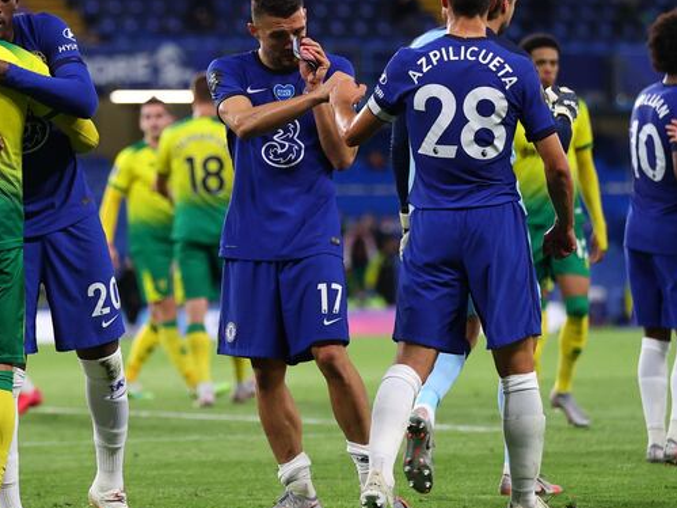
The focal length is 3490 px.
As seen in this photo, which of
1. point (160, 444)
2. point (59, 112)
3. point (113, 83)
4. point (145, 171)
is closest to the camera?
point (59, 112)

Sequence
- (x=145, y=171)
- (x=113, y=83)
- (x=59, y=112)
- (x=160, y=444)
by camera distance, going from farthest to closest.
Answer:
(x=113, y=83) → (x=145, y=171) → (x=160, y=444) → (x=59, y=112)

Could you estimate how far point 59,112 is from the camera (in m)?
12.5

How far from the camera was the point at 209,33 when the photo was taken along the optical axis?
60.5m

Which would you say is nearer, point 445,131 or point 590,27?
point 445,131

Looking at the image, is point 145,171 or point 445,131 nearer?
point 445,131

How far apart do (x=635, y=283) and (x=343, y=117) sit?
5.35m

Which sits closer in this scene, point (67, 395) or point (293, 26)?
point (293, 26)

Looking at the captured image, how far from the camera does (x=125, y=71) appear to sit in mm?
57416

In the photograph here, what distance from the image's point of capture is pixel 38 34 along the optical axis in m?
13.0

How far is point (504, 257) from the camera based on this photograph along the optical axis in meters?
12.9

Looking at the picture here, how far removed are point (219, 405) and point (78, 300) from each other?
1386 centimetres

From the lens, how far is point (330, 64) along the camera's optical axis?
45.1ft

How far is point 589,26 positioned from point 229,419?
139ft

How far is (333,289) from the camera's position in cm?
1392

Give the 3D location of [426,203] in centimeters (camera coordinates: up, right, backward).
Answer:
(19, 33, -1315)

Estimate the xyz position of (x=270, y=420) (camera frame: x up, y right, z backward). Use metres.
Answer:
(-0.68, -0.28, -14.29)

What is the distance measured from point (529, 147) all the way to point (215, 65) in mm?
6078

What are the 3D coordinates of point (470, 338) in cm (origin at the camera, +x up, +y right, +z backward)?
(-39, 60, -1598)

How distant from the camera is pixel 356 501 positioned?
15.0m

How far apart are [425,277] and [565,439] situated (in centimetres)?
754

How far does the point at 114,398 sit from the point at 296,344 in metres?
0.84

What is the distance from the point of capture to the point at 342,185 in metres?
62.7
